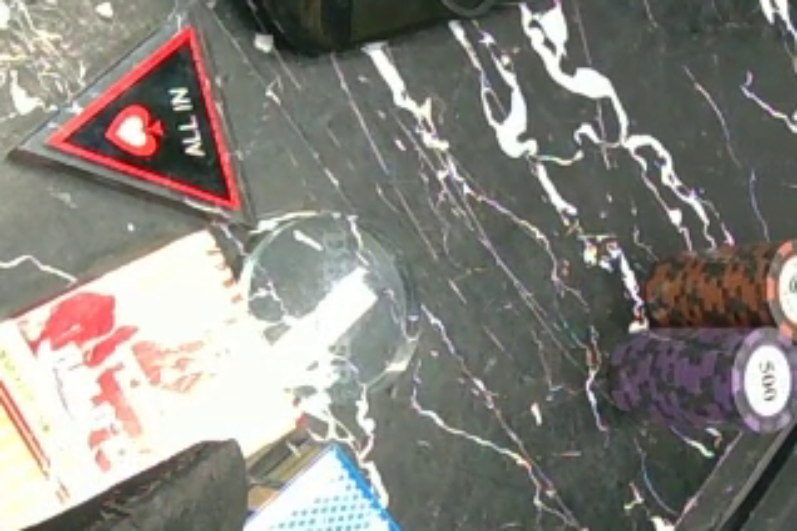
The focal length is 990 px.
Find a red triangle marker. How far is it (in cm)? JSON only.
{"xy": [146, 128], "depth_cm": 28.5}
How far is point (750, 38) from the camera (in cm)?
46.8
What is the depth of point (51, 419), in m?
0.26
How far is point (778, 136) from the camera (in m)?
0.48
